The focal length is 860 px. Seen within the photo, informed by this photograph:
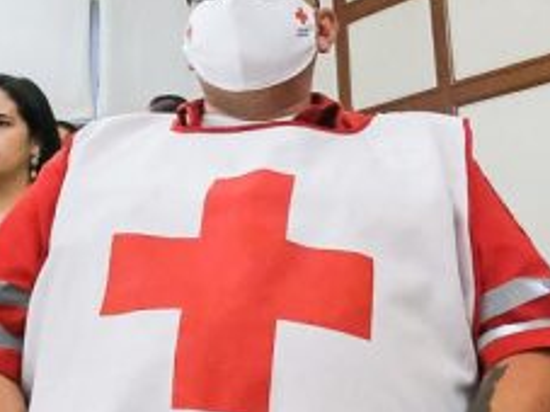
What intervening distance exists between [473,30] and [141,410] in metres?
3.71

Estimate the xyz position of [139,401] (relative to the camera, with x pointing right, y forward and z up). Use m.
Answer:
(-0.12, 0.74, -0.17)

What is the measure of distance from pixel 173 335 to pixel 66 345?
0.12 metres

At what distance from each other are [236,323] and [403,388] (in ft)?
0.53

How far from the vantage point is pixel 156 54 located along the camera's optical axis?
513 centimetres

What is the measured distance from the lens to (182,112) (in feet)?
3.41

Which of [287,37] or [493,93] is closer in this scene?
[287,37]

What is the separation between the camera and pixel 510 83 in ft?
12.9

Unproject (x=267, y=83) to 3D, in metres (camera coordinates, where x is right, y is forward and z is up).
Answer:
(-0.01, 1.11, 0.15)

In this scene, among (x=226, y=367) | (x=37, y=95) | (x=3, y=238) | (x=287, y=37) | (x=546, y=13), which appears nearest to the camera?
(x=226, y=367)

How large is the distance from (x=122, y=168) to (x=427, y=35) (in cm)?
366

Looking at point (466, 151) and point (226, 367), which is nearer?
point (226, 367)

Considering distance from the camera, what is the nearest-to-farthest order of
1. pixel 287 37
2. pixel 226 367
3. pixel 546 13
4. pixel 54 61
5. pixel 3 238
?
pixel 226 367, pixel 3 238, pixel 287 37, pixel 546 13, pixel 54 61

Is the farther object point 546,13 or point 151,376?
point 546,13

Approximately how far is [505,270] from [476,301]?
1.7 inches

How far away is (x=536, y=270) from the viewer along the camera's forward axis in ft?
2.81

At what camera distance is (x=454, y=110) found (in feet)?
13.8

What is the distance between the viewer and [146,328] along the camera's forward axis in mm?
774

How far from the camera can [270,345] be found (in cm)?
75

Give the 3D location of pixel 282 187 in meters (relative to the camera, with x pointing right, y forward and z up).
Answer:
(0.01, 0.87, 0.02)

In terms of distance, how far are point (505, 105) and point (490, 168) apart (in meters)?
0.29

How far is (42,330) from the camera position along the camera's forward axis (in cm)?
84

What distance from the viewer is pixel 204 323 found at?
30.1 inches
